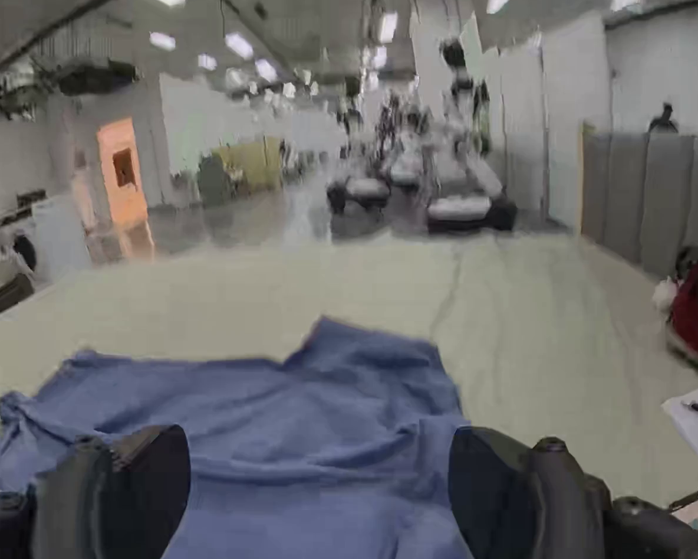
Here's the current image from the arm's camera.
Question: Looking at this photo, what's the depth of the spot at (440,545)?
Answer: 0.7 ft

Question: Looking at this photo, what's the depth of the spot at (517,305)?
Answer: 1.9 ft

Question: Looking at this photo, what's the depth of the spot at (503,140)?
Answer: 12.2 ft

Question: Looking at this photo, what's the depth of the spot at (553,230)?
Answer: 8.8 ft

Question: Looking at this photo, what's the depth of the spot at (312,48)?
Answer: 22.8 ft

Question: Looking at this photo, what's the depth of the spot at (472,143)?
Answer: 7.6 ft

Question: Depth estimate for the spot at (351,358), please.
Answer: 1.4 ft

